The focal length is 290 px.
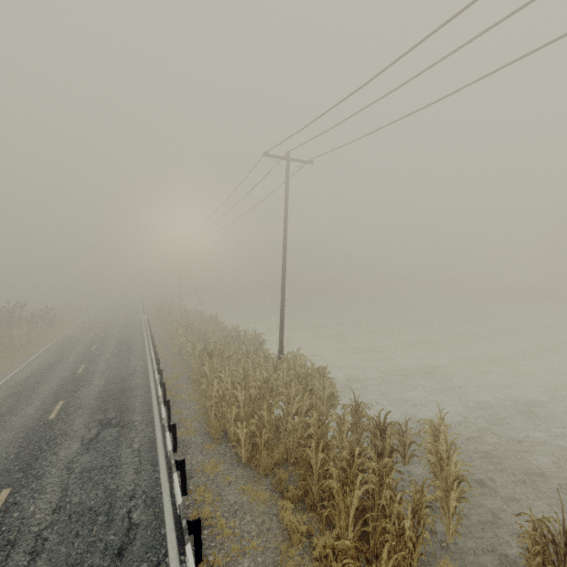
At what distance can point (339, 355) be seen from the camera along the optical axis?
21.0m

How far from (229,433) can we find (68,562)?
487cm

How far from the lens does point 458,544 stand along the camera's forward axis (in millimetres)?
6250

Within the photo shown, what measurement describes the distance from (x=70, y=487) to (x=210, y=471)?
3.47 m

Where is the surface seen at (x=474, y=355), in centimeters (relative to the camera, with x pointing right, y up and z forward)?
(1311, -497, 2029)

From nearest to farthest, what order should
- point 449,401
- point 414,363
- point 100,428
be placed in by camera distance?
point 100,428 → point 449,401 → point 414,363

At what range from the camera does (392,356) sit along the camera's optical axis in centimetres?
2046

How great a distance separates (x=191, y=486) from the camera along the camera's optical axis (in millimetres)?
7752

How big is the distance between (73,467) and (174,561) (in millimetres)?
4662

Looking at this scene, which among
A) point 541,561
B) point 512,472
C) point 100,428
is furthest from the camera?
point 100,428

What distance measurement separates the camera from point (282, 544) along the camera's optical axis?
19.9 ft

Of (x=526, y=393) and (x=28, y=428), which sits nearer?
(x=28, y=428)

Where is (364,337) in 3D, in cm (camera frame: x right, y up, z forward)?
(728, -495, 2647)

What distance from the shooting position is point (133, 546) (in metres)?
5.87

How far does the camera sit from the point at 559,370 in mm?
16752

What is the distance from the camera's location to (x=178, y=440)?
990 cm

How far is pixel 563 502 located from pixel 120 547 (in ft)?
33.6

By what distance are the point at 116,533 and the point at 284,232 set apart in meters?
13.5

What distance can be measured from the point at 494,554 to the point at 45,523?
31.2 feet

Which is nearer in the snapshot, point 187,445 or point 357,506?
point 357,506

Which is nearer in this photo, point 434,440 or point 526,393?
point 434,440

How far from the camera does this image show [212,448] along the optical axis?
9.39 metres
